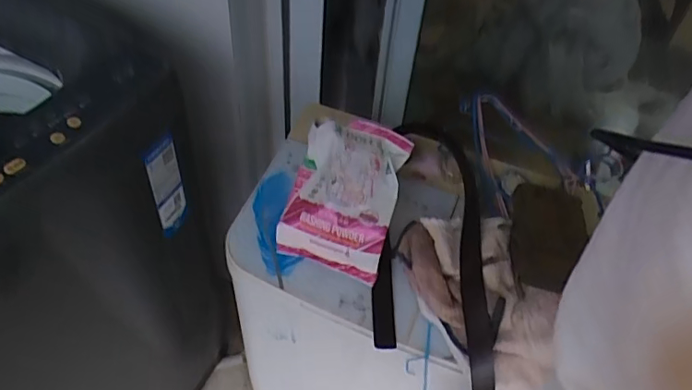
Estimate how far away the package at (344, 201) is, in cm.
78.3
